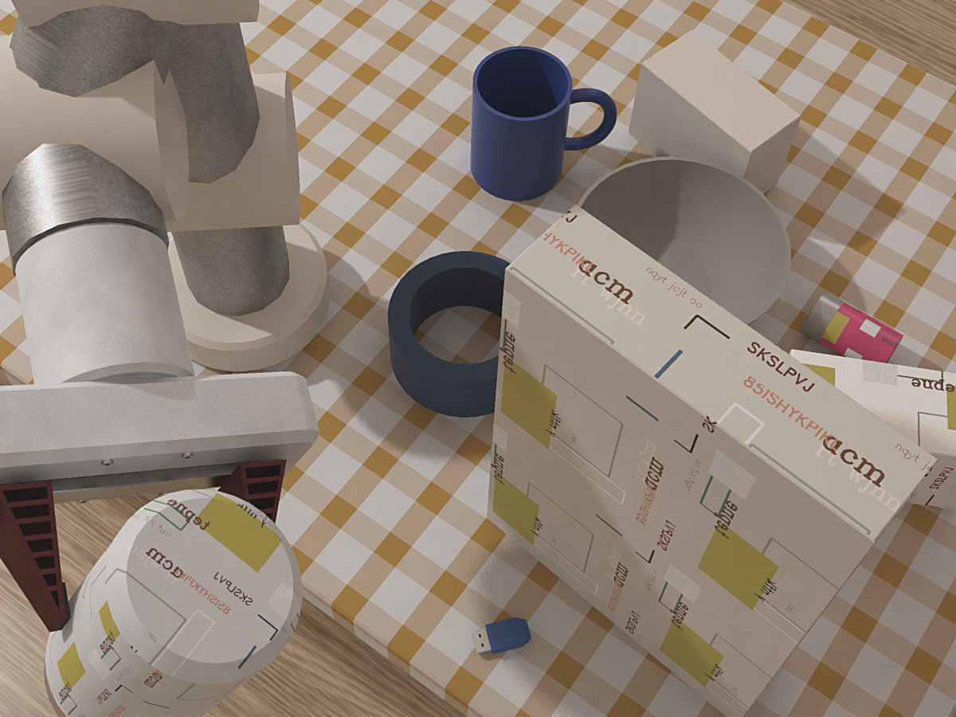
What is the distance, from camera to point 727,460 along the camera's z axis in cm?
55.6

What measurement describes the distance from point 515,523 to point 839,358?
9.08 inches

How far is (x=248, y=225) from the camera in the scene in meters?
0.762

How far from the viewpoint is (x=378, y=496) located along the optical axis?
83.1 centimetres

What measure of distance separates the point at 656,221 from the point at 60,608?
0.563 m

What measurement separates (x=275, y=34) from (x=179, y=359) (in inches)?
21.81

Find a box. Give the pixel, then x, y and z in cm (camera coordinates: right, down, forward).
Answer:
(680, 461), at (9.3, 4.8, 58.8)

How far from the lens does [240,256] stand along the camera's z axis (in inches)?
31.66

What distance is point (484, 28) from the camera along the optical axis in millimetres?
1047

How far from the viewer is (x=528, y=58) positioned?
36.28 inches

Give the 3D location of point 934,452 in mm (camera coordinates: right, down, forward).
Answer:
(279, 58, 777)

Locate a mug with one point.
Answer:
[530,143]

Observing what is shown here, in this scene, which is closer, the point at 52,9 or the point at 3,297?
the point at 52,9

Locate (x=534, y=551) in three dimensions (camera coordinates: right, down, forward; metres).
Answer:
(0.036, 0.122, 0.804)

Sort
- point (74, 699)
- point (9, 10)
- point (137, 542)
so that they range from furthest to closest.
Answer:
point (9, 10)
point (74, 699)
point (137, 542)

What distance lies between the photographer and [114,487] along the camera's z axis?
1.751 ft

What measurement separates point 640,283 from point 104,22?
26.2 cm

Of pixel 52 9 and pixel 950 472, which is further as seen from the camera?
pixel 950 472

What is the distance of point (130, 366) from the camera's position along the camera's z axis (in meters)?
0.533
